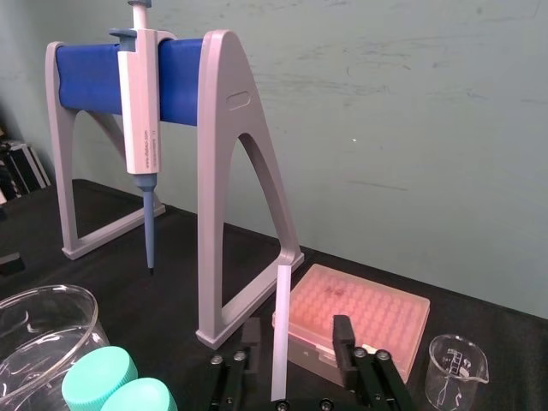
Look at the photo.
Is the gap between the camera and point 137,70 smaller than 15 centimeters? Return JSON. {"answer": false}
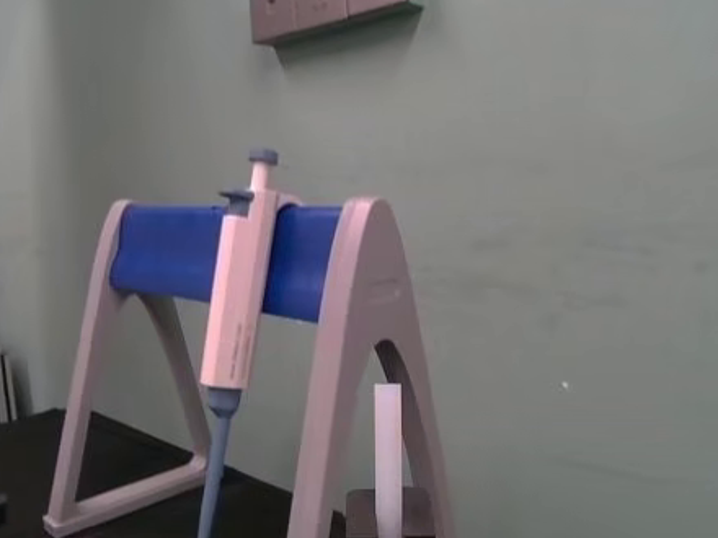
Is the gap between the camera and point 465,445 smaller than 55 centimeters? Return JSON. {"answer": false}
